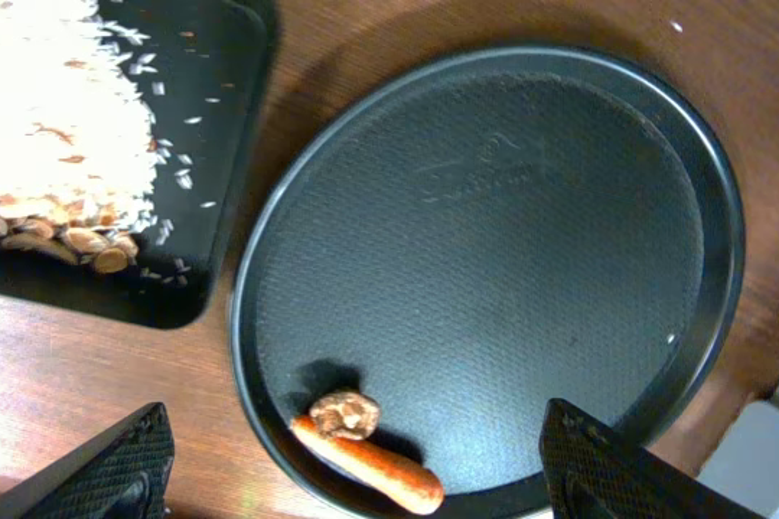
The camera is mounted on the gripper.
which direction should the robot hand go, and how much, to face the carrot straight on
No need to be exact.
Answer: Aligning the claw with the carrot in the gripper's own frame takes 1 inch right and 8 inches down.
Does the TCP fall short of the carrot after 13 inches along its heading?
Answer: Nope.
